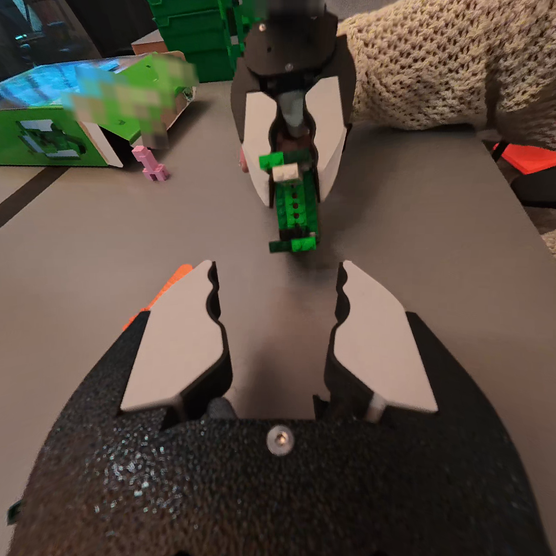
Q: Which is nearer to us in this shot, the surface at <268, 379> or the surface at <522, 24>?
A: the surface at <268, 379>
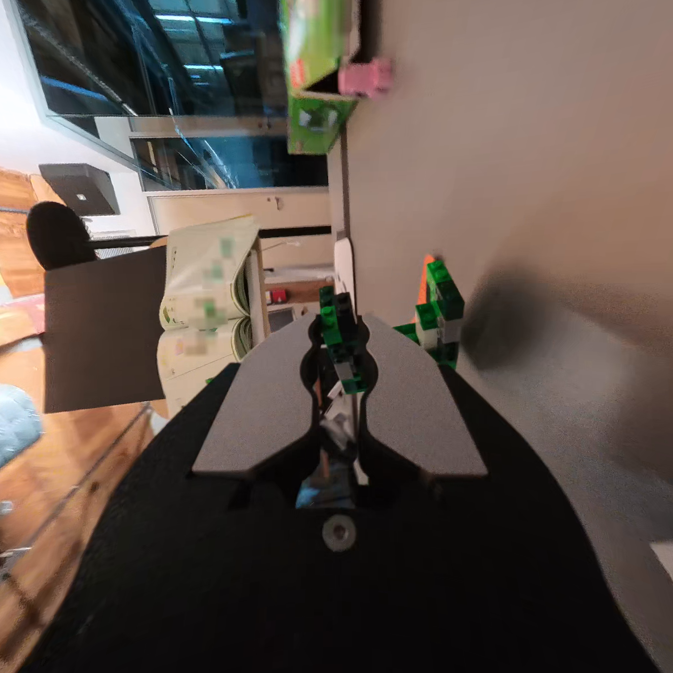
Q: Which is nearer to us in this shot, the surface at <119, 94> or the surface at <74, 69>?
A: the surface at <74, 69>
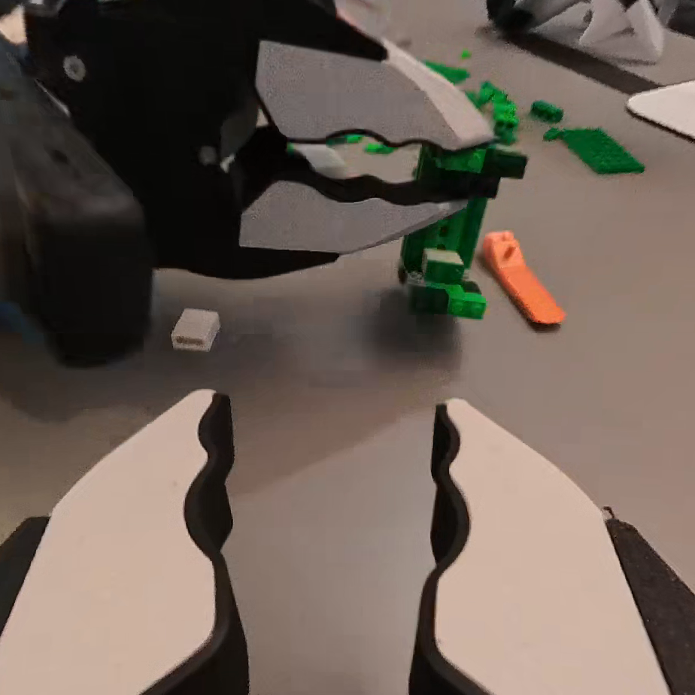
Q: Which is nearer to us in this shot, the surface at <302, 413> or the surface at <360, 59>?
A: the surface at <360, 59>
